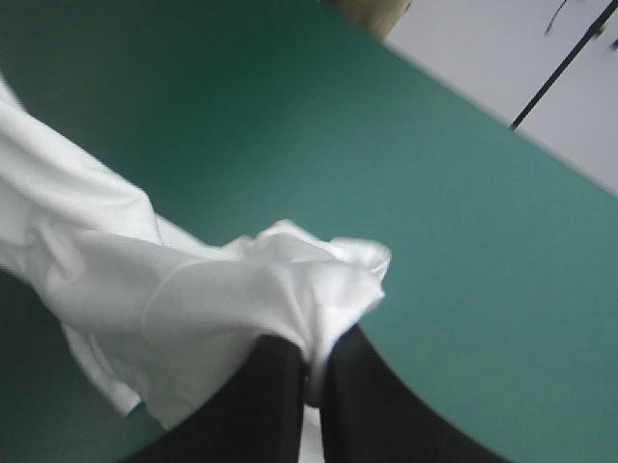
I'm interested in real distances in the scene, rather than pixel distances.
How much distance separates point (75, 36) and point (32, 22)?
44 mm

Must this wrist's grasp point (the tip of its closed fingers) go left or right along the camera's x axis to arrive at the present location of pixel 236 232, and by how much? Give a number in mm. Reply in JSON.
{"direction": "left", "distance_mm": 73}

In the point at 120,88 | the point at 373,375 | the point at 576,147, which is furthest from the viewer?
the point at 576,147

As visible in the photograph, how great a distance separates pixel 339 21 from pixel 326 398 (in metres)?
0.581

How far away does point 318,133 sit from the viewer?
1.762 feet

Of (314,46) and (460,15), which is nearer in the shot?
(314,46)

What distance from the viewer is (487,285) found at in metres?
0.524

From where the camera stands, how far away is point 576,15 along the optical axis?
1887 millimetres

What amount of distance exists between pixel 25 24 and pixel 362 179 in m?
0.384

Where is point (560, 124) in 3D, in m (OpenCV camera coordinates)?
(0.859, -0.287, 1.638)

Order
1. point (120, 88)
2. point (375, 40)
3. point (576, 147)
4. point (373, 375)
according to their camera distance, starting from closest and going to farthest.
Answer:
point (373, 375)
point (120, 88)
point (375, 40)
point (576, 147)

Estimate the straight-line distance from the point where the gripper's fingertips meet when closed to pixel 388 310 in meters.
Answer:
0.378

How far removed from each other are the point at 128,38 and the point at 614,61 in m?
1.910

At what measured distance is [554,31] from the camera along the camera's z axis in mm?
1831

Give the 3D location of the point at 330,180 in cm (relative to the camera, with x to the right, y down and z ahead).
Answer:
(2.5, -3.1, 52.0)

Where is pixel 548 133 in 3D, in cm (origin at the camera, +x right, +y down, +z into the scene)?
(80.7, -25.4, 161.2)

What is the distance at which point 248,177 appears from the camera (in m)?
0.497

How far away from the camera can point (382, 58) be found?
1.967 ft

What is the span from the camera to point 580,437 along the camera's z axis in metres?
0.484

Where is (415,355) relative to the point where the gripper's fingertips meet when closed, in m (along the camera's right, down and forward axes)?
(0.105, 0.113, 0.352)

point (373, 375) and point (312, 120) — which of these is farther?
point (312, 120)

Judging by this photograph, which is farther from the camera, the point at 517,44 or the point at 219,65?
the point at 517,44

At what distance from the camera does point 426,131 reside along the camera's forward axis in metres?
0.576

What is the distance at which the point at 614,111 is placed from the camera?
1724 millimetres

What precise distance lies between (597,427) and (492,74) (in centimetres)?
142.8

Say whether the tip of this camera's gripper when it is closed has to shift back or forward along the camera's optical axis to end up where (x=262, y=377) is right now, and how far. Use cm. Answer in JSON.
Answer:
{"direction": "back", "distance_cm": 4.0}

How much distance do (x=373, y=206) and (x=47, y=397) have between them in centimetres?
34.7
